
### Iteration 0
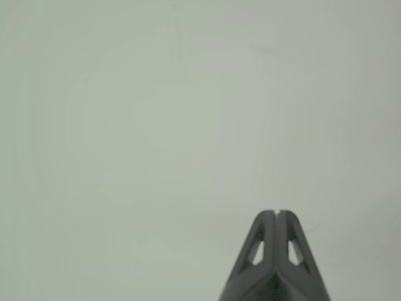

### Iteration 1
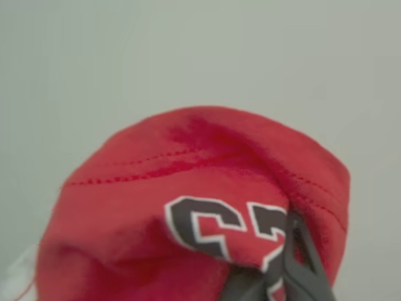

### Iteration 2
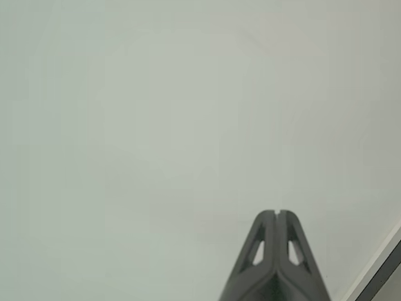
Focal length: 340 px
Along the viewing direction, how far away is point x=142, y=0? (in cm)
52 centimetres

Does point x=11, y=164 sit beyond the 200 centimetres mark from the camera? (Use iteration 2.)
no

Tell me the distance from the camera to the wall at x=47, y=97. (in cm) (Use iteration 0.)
59 centimetres

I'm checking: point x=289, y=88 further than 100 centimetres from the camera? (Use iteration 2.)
no

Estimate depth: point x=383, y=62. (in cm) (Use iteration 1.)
35 centimetres

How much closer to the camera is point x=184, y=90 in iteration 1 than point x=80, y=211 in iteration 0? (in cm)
31 centimetres

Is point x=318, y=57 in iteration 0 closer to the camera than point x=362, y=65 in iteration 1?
no

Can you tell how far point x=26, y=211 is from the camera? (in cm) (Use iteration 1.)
38 centimetres

